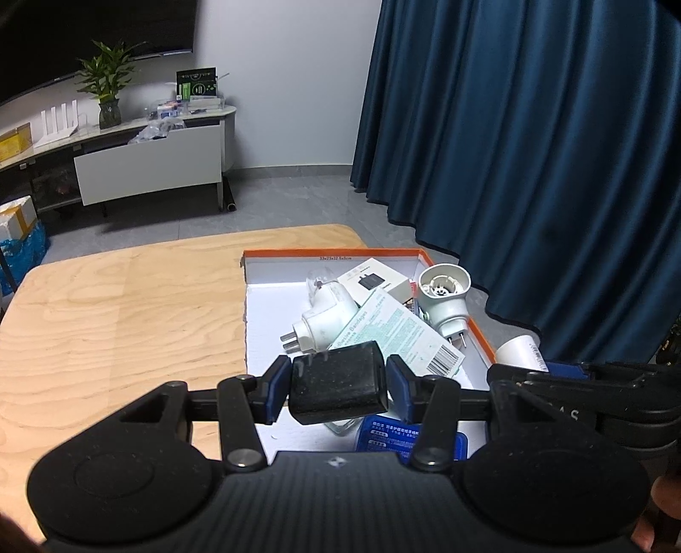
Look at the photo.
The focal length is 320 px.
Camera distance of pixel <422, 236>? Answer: 1.23 m
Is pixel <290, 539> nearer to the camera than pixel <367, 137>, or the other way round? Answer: Pixel <290, 539>
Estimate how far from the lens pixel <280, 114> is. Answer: 1.40 m
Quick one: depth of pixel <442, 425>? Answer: 0.07 m
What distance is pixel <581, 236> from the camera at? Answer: 0.67 m
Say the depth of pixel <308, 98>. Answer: 1.38 m
